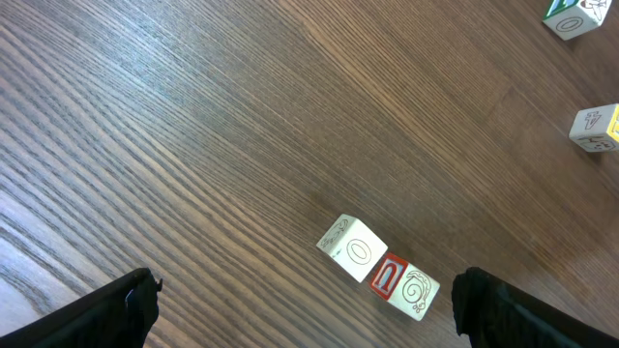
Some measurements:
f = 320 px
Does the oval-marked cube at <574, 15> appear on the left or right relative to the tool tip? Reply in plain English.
Right.
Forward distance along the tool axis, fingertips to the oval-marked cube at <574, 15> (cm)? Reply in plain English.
22.3 centimetres in the pointing direction.
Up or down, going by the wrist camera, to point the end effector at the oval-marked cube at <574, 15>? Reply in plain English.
Looks like up.
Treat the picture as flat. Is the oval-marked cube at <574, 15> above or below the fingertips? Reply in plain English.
In the picture, the oval-marked cube at <574, 15> is above the fingertips.
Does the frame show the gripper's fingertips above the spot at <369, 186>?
No.
